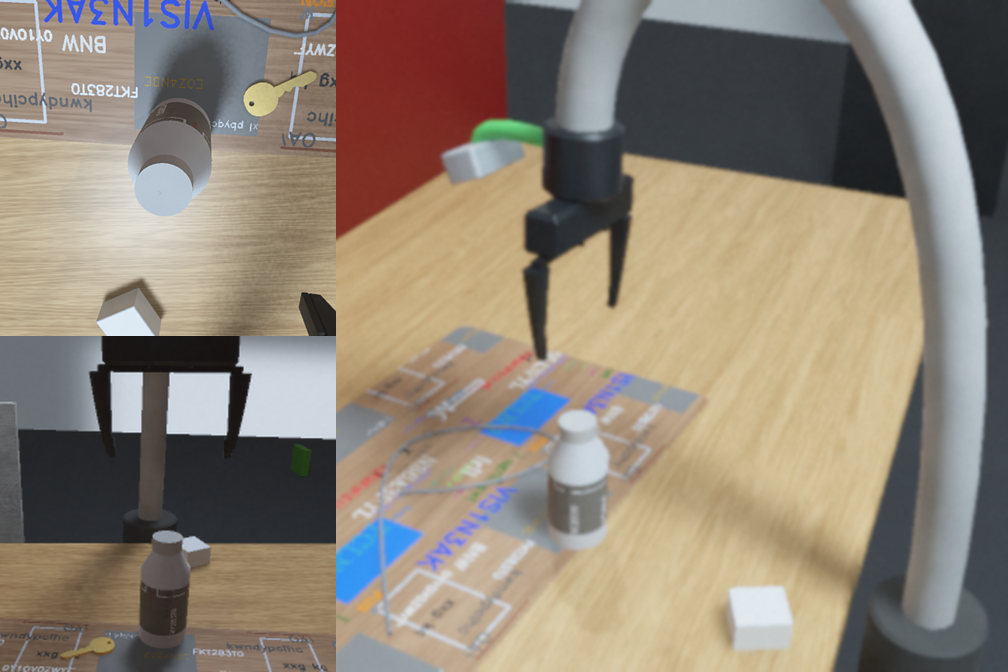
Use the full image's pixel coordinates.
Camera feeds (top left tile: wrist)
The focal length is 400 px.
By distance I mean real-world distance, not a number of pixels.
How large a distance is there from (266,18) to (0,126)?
0.218 metres

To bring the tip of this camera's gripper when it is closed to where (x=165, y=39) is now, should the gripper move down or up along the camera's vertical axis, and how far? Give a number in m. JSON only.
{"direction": "up", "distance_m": 0.132}

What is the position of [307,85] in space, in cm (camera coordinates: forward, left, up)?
(28.7, -10.2, 6.0)

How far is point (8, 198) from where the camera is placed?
1.132 feet

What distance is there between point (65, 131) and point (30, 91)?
0.039 meters

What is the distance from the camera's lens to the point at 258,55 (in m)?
0.283

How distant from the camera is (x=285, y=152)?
0.307m

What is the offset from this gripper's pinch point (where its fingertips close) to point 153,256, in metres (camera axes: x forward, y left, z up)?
(0.223, 0.006, -0.038)

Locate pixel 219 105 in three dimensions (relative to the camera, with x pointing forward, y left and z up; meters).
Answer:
(0.299, -0.039, 0.047)

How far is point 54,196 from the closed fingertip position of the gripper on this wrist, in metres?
0.229

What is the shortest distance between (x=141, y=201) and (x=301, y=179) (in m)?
0.160

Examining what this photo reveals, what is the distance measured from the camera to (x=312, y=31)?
27.1 cm

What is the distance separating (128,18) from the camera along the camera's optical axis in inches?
11.11

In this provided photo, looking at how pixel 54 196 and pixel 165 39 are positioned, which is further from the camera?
pixel 54 196

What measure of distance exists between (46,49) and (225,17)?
13.2 cm

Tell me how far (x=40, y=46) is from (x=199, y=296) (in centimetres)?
25.0

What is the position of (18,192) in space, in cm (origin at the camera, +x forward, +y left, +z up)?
(34.2, 12.7, -2.1)

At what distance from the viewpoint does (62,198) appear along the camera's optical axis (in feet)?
1.117

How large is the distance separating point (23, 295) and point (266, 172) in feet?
0.831

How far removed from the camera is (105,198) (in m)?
0.337

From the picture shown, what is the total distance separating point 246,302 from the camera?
362 millimetres

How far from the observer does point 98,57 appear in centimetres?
29.4
